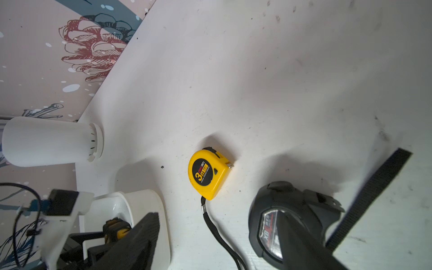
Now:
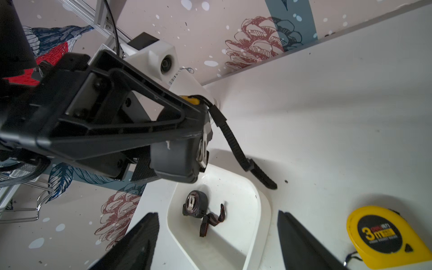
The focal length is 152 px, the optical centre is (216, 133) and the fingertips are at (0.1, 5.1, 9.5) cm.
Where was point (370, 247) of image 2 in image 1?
[202, 185]
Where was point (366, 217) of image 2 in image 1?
[194, 163]
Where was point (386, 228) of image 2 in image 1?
[203, 165]
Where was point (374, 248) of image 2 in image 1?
[203, 184]
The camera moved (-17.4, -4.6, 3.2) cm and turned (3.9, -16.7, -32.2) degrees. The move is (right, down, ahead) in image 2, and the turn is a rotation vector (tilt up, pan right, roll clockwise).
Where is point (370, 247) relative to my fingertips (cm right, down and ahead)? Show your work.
Match in image 1: (202, 185)
Lens distortion: small
With the camera's turn undone = (202, 185) rotated by (-3.9, 16.7, 32.2) degrees = (215, 192)
Parallax in x = 215 - 370 = -155 px
Pixels from centre = 215 - 216 = -1 px
Depth = (focal length * move right - pixels from centre * move ahead) / parallax = (152 * (-17.4) - (-1) * 3.2) / (-155) = (-2644.8 - (-3.2)) / (-155) = -2641.6 / (-155) = 17.0 cm
Right of the camera ~ 17.3 cm
Down from the camera ~ 11.9 cm
Offset = (right, down, depth) - fingertips = (17.3, 11.9, 17.0) - (0.1, 5.1, 9.5) = (17.2, 6.8, 7.5) cm
Between the fingers? no
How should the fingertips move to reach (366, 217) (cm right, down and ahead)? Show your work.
Match in image 1: (194, 163)
Lens distortion: small
With the camera's turn undone = (194, 163) rotated by (-3.9, 16.7, 32.2) degrees = (221, 169)
Parallax in x = 221 - 366 = -145 px
Pixels from centre = 221 - 216 = 5 px
Depth = (focal length * move right - pixels from centre * move ahead) / parallax = (152 * (-17.4) - 5 * 3.2) / (-145) = (-2644.8 - 16) / (-145) = -2660.8 / (-145) = 18.4 cm
Right of the camera ~ 18.3 cm
Down from the camera ~ 9.5 cm
Offset = (right, down, depth) - fingertips = (18.3, 9.5, 18.4) - (0.1, 5.1, 9.5) = (18.2, 4.4, 8.9) cm
Between the fingers? no
